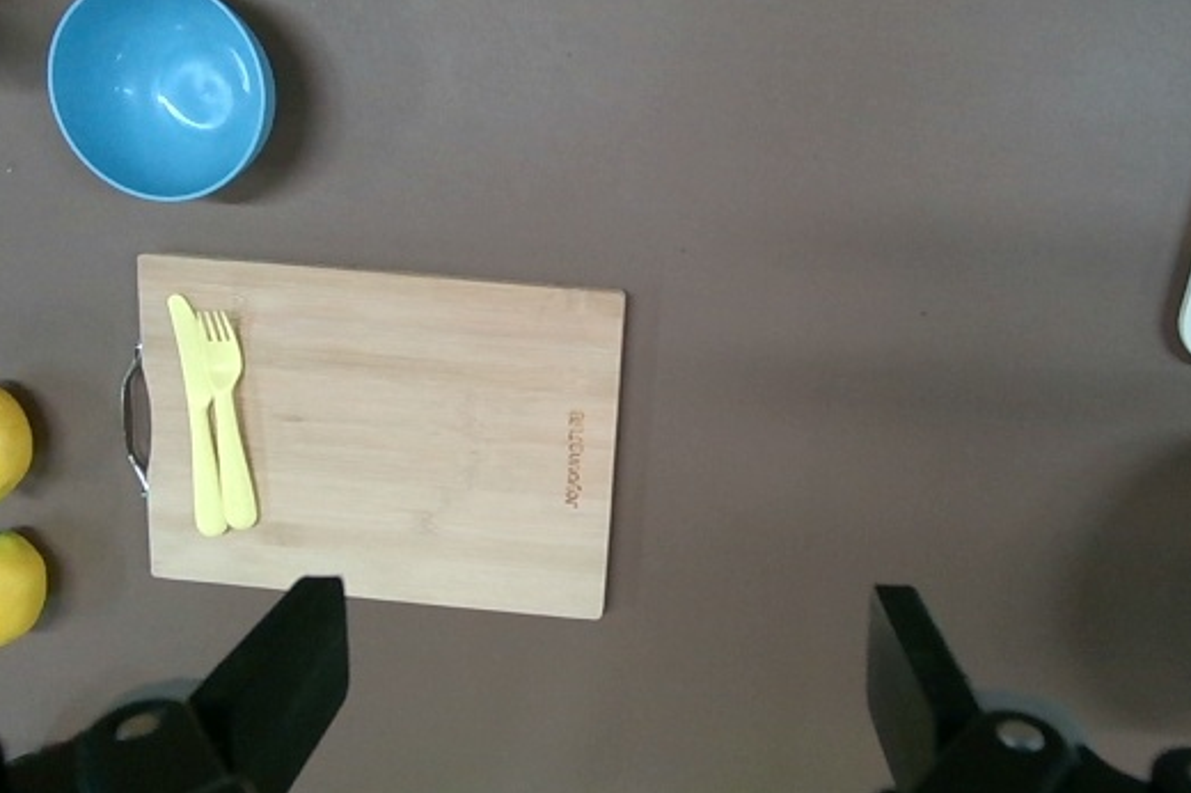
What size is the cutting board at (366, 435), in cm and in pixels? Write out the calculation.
Actual size: about 32.3 cm
Opposite edges: (153, 418), (611, 456)
Size in pixels = sqrt((611 - 153)^2 + (456 - 418)^2) = 460 px
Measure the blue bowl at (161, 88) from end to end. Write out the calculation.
Actual size: about 13.2 cm
Opposite edges: (83, 161), (232, 12)
Size in pixels = sqrt((232 - 83)^2 + (161 - 12)^2) = 211 px
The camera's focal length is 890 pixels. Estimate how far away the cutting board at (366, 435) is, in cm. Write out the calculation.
Depth = focal length * actual size / size in pixels = 890 * 32.3 / 460 = 62.5 cm
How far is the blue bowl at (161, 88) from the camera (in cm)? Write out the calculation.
Depth = focal length * actual size / size in pixels = 890 * 13.2 / 211 = 55.7 cm
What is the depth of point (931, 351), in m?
0.602
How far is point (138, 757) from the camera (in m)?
0.099
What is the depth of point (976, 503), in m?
0.621
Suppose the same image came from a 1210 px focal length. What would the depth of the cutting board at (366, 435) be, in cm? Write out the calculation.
Depth = focal length * actual size / size in pixels = 1210 * 32.3 / 460 = 85.0 cm
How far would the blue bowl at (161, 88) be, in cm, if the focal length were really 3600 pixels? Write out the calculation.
Depth = focal length * actual size / size in pixels = 3600 * 13.2 / 211 = 225.2 cm
